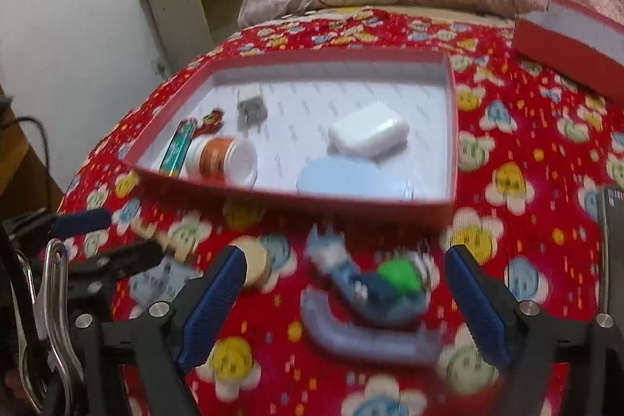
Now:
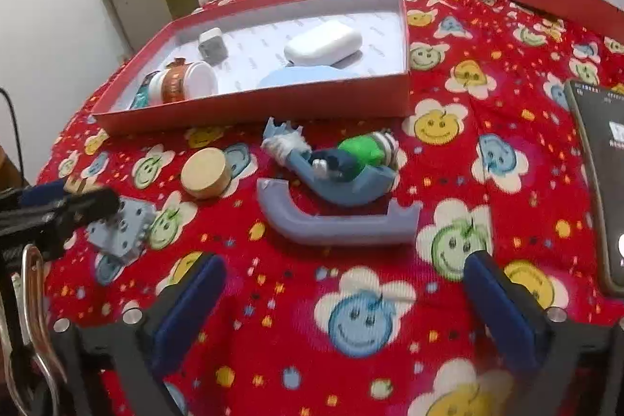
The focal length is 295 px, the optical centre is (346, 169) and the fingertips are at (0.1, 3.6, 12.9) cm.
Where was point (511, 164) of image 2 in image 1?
[533, 290]
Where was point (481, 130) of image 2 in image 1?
[513, 253]
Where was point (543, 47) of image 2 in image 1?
[584, 144]
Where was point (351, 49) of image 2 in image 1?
[396, 141]
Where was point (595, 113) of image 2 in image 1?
[621, 225]
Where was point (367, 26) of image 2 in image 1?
[413, 104]
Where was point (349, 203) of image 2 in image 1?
[382, 321]
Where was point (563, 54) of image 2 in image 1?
[602, 152]
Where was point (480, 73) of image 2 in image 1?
[520, 181]
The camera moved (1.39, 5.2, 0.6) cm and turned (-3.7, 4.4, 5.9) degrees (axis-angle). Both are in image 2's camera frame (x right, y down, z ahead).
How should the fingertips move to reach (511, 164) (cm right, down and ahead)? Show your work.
Same point in image 1: (533, 290)
Lens distortion: too large to triangulate
Depth ≈ 13.7 cm
Right of the camera ≈ 8.6 cm
Down from the camera ≈ -0.3 cm
From the fingertips = (right, down, depth) − fingertips = (8.6, -0.3, 13.7) − (0.1, 3.6, 12.9) = (8.5, -3.9, 0.8) cm
If I closed now, would that point be between the fingertips? no
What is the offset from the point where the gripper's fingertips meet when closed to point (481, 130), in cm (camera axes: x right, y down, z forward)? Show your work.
Same point in image 1: (513, 253)
Lens distortion: too large to triangulate
Depth ≈ 15.4 cm
Right of the camera ≈ 7.7 cm
Down from the camera ≈ -2.2 cm
From the fingertips = (right, down, depth) − fingertips = (7.7, -2.2, 15.4) − (0.1, 3.6, 12.9) = (7.6, -5.8, 2.5) cm
If I closed now, would that point be between the fingertips? no
